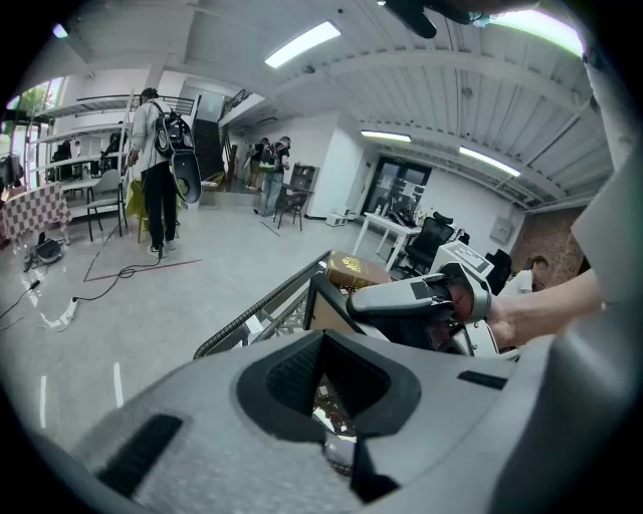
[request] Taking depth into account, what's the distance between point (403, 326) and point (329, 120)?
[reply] About 4.35 m.
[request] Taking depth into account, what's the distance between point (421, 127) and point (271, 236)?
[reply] About 3.76 m.
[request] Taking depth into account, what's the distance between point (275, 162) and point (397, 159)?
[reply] About 3.93 m.
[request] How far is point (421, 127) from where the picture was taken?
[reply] About 2.29 m.
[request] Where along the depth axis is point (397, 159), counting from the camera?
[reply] About 4.11 m.
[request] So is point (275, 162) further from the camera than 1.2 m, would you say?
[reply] Yes.
